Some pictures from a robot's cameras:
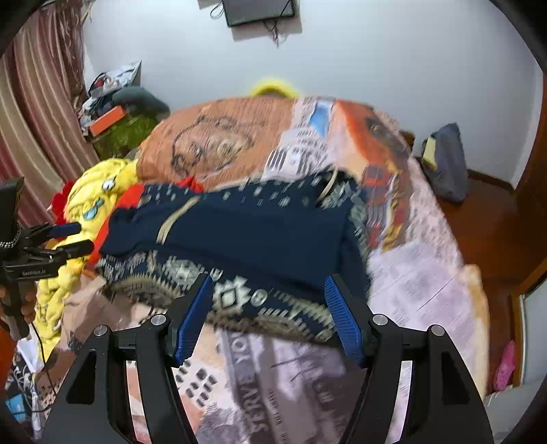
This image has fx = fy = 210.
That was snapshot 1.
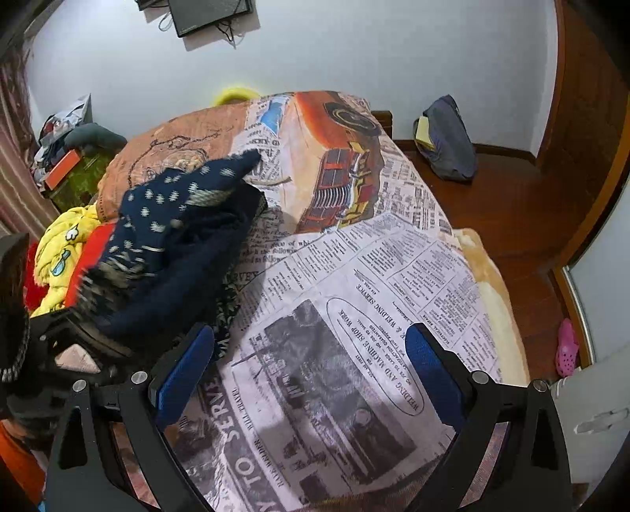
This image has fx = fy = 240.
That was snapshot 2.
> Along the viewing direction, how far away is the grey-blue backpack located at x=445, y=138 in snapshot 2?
The grey-blue backpack located at x=445, y=138 in snapshot 2 sits about 101.2 centimetres away.
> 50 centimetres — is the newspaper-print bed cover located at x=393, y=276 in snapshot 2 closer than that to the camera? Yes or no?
yes
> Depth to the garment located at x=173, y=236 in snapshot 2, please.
Around 18.3 centimetres.
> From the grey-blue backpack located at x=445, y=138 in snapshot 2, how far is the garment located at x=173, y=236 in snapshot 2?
About 133.2 centimetres.
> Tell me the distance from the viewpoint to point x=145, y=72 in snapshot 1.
114.0 centimetres.
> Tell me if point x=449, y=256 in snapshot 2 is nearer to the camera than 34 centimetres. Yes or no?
yes
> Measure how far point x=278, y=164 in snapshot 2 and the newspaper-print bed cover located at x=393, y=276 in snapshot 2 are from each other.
Straight line: 29.7 centimetres.
